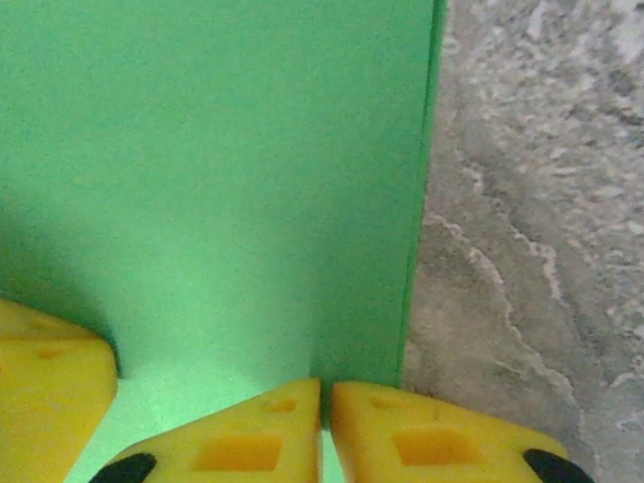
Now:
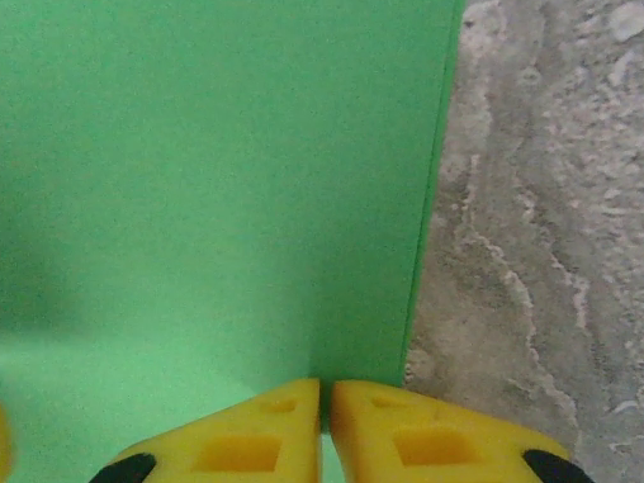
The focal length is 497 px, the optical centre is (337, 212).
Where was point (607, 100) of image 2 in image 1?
[532, 56]
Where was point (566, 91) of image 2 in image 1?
[488, 54]
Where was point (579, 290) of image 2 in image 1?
[547, 260]
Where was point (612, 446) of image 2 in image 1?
[619, 424]
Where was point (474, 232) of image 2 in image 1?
[430, 212]
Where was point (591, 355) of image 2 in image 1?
[575, 327]
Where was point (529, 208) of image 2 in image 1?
[478, 180]
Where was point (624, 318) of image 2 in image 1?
[600, 284]
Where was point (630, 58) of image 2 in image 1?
[545, 8]
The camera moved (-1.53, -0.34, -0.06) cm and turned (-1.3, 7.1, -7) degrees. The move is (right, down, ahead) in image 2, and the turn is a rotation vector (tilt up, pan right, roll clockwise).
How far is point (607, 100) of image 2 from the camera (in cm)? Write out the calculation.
Same point in image 1: (532, 56)
Lens distortion: small
Without the rotation = (532, 56) rotated by (1.3, -7.1, 7) degrees = (482, 71)
Disparity in x = 482 - 607 = -125 px
Pixels from centre = 482 - 337 = 145 px
Depth = (focal length × move right - pixels from centre × move ahead) / disparity = (497 × (-1.53) - 145 × (-0.06)) / (-125) = (-760.41 - (-8.7)) / (-125) = -751.71 / (-125) = 6.0 cm
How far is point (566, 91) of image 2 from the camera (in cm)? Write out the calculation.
Same point in image 1: (488, 54)
Lens distortion: small
Without the rotation = (488, 54) rotated by (1.3, -7.1, 7) degrees = (442, 62)
Disparity in x = 442 - 566 = -124 px
Pixels from centre = 442 - 337 = 105 px
Depth = (focal length × move right - pixels from centre × move ahead) / disparity = (497 × (-1.53) - 105 × (-0.06)) / (-124) = (-760.41 - (-6.3)) / (-124) = -754.11 / (-124) = 6.1 cm
